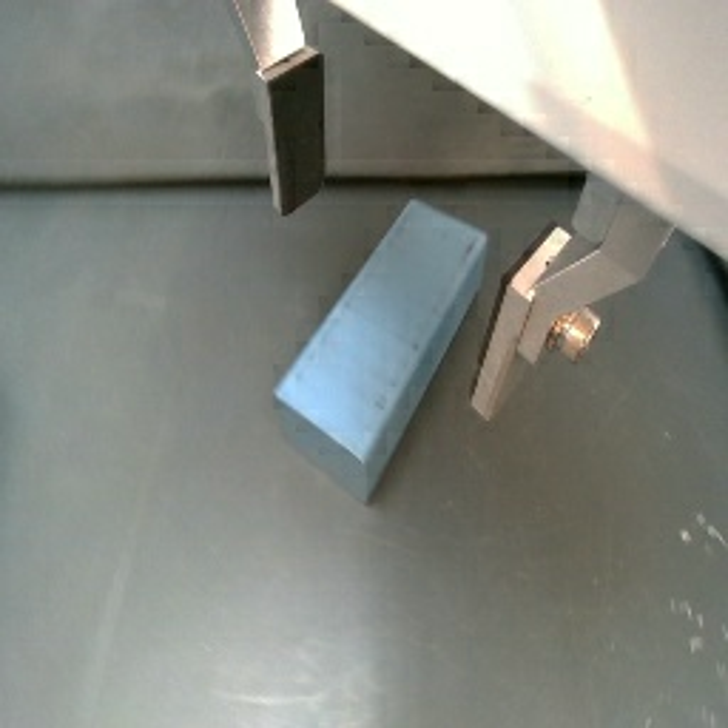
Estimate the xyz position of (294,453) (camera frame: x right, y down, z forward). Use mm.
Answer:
(-25, 26, 180)

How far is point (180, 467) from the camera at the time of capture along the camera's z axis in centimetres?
17.9

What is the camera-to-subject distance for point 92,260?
243 mm

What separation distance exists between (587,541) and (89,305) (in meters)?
0.239

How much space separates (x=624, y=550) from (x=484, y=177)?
163mm

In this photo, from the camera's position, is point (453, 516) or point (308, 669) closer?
point (308, 669)

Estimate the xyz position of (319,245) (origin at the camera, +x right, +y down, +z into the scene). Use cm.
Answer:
(-1.9, -4.8, 23.8)

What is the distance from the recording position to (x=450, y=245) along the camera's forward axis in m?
0.194

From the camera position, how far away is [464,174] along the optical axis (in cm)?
24.8

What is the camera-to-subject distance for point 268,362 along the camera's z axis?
0.202 m

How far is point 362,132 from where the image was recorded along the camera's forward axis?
24.9 cm

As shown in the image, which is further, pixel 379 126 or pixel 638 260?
pixel 379 126

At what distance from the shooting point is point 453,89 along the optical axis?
240mm

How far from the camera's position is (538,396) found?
0.186 m

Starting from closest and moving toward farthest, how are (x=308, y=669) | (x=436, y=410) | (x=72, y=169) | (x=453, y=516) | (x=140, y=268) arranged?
(x=308, y=669), (x=453, y=516), (x=436, y=410), (x=140, y=268), (x=72, y=169)

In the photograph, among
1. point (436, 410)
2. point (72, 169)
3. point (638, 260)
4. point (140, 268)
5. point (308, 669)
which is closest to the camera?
point (638, 260)

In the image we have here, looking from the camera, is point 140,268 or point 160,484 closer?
point 160,484

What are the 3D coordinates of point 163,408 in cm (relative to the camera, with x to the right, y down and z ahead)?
(-8.4, 1.3, 19.4)

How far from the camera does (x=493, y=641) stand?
0.143 metres

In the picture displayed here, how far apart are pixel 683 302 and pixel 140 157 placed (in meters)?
0.296

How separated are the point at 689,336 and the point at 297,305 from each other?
179mm

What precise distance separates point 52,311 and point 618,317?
277 mm

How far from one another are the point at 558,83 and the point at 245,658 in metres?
0.146
